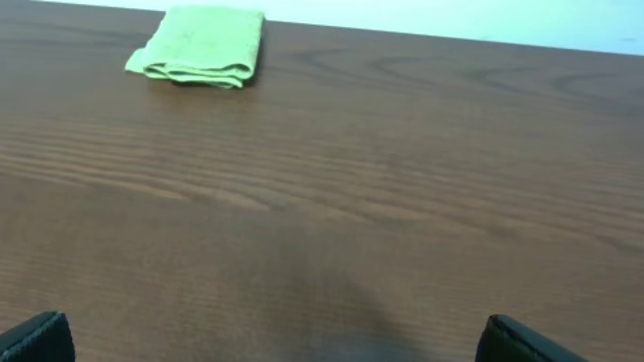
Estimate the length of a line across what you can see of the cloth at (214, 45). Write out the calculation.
Real size: about 11.4 cm
Endpoints: (152, 38), (257, 51)
Size in the image = sqrt((257 - 152)^2 + (51 - 38)^2) = 106 px
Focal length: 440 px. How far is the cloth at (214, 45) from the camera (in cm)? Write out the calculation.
Distance from the camera = focal length * real size / size in the image = 440 * 11.4 / 106 = 47.3 cm
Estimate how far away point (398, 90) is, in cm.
46.7
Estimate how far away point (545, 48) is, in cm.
56.1
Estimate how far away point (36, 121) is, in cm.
39.8
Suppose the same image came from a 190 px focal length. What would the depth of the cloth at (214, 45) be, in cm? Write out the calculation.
Distance from the camera = focal length * real size / size in the image = 190 * 11.4 / 106 = 20.4 cm
